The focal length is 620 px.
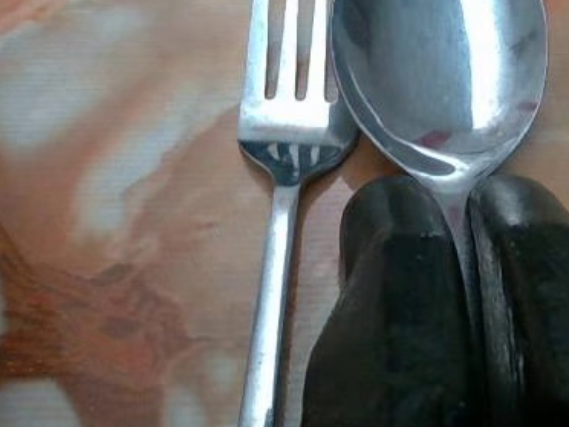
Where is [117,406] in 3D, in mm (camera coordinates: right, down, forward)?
(-25, 29, 96)

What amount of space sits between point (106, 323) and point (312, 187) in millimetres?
41

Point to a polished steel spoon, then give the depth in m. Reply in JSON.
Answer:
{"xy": [442, 29], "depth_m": 0.117}

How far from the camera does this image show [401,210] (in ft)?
0.274

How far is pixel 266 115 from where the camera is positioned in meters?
0.113

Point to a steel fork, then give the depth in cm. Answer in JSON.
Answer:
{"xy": [279, 230], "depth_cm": 10.2}

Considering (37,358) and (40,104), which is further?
(40,104)

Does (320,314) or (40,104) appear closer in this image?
(320,314)

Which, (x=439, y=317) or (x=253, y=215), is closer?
(x=439, y=317)

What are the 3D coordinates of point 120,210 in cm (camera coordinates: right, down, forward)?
(-2.9, -0.1, 11.4)

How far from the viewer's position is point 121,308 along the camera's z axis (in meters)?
0.104

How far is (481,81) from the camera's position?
117 millimetres

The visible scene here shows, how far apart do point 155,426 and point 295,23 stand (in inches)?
3.17

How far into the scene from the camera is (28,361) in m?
0.101

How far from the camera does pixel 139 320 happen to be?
4.04 inches

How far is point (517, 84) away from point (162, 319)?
8.0cm

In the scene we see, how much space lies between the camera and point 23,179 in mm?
120

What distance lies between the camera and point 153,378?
9.7cm

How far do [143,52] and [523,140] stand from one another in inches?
3.19
